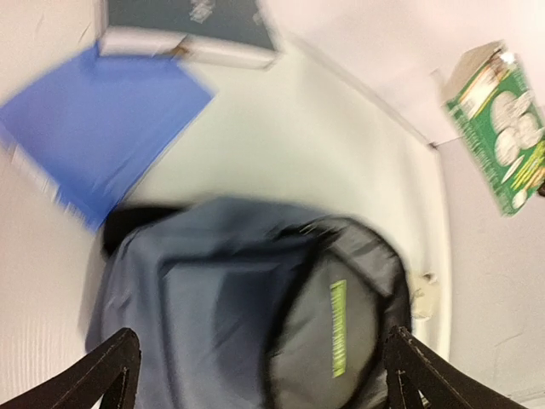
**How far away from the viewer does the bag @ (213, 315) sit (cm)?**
approx. 23.2 centimeters

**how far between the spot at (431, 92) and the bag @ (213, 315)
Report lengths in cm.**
approx. 72.9 centimeters

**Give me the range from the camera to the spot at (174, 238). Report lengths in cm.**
approx. 24.1 centimeters

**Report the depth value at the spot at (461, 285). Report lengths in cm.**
approx. 68.0 centimeters

